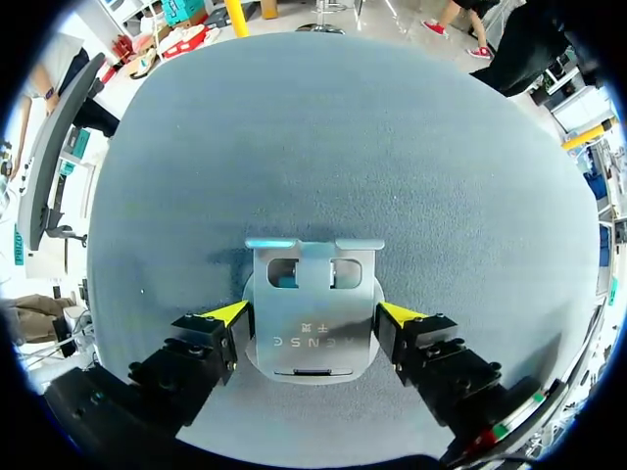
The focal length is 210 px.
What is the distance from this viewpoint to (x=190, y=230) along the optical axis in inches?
4.45

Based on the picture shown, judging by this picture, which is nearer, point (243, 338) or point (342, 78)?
point (243, 338)

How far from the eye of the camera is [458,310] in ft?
0.358

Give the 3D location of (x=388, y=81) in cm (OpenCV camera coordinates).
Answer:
(5.8, -11.7, 12.5)

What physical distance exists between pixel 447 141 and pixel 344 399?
0.196m

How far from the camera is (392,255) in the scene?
0.370 ft

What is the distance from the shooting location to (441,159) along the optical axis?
0.119m

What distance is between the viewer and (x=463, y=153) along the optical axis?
0.394ft

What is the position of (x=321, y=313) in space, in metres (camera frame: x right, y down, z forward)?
(0.003, 0.039, 0.091)

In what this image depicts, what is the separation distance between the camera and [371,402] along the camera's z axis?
0.103m

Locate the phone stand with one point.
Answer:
[312,328]

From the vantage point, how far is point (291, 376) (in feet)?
0.291

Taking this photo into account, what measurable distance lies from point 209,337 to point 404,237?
110 mm

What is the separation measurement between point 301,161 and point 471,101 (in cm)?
17.9

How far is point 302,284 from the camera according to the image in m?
0.093

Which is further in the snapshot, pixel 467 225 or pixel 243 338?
pixel 467 225

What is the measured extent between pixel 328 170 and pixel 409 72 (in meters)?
0.126
